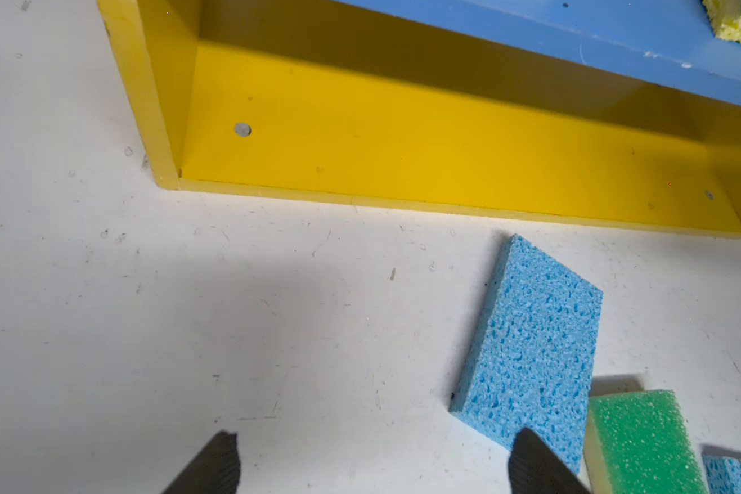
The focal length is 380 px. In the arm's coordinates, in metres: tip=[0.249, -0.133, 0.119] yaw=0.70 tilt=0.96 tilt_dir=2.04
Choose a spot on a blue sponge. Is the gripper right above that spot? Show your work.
Blue sponge: pixel (526, 379)
Where the gripper would land: (297, 440)
Gap right in the image ≈ 0.131 m
Gap up in the image ≈ 0.028 m
Image right, in the arm's axes = (cos(yaw), sin(yaw)) = (cos(0.70), sin(0.70)) = (0.765, 0.644)
Image up, in the arm's axes = (-sin(yaw), cos(yaw)) = (-0.644, 0.765)
Move = gap right × image right + gap up × image up = 0.131 × (0.765, 0.644) + 0.028 × (-0.644, 0.765) = (0.082, 0.106) m
New position = tip + move = (0.249, -0.133) + (0.082, 0.106) = (0.331, -0.027) m
Distance to move = √(0.082² + 0.106²) = 0.134 m
Lined up (within 0.02 m)? 0.134 ≥ 0.02, so no
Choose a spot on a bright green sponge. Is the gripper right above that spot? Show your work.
Bright green sponge: pixel (646, 477)
Where the gripper would land: (297, 440)
Gap right in the image ≈ 0.201 m
Gap up in the image ≈ -0.022 m
Image right, in the arm's axes = (cos(yaw), sin(yaw)) = (cos(0.70), sin(0.70)) = (0.765, 0.644)
Image up, in the arm's axes = (-sin(yaw), cos(yaw)) = (-0.644, 0.765)
Move = gap right × image right + gap up × image up = 0.201 × (0.765, 0.644) + (-0.022) × (-0.644, 0.765) = (0.168, 0.113) m
New position = tip + move = (0.249, -0.133) + (0.168, 0.113) = (0.417, -0.020) m
Distance to move = √(0.168² + 0.113²) = 0.202 m
Lined up (within 0.02 m)? 0.202 ≥ 0.02, so no
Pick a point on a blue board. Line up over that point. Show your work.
Blue board: pixel (623, 20)
Where the gripper would land: (297, 440)
Gap right in the image ≈ 0.102 m
Gap up in the image ≈ 0.146 m
Image right, in the arm's axes = (cos(yaw), sin(yaw)) = (cos(0.70), sin(0.70)) = (0.765, 0.644)
Image up, in the arm's axes = (-sin(yaw), cos(yaw)) = (-0.644, 0.765)
Move = gap right × image right + gap up × image up = 0.102 × (0.765, 0.644) + 0.146 × (-0.644, 0.765) = (-0.016, 0.177) m
New position = tip + move = (0.249, -0.133) + (-0.016, 0.177) = (0.233, 0.044) m
Distance to move = √((-0.016)² + 0.177²) = 0.178 m
Lined up before the move (within 0.02 m)? 0.178 ≥ 0.02, so no
